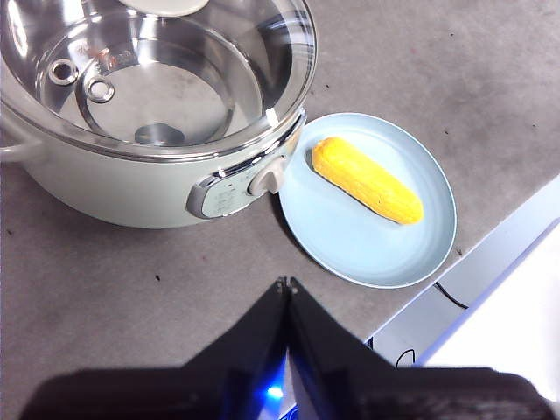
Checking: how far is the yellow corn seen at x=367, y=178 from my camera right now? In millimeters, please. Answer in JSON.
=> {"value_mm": 408}
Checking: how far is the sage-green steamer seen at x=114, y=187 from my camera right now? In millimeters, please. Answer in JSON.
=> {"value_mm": 273}
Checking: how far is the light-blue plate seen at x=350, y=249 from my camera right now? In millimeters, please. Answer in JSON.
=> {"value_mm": 403}
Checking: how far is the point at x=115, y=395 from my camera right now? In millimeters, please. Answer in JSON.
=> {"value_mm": 53}
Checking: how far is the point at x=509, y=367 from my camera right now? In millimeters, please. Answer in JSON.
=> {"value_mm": 440}
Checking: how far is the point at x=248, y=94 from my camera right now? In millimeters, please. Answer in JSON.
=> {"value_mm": 391}
